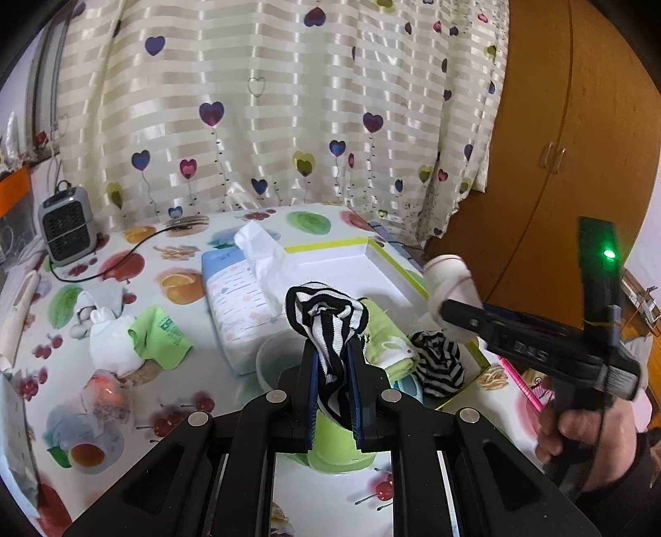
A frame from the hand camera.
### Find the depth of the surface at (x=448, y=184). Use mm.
Around 833 millimetres

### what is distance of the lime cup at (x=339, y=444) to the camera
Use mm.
Around 142 millimetres

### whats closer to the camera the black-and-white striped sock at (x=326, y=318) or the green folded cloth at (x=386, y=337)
The black-and-white striped sock

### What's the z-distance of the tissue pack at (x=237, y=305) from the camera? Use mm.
Around 213 millimetres

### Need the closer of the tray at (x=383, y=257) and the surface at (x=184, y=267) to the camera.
The surface at (x=184, y=267)

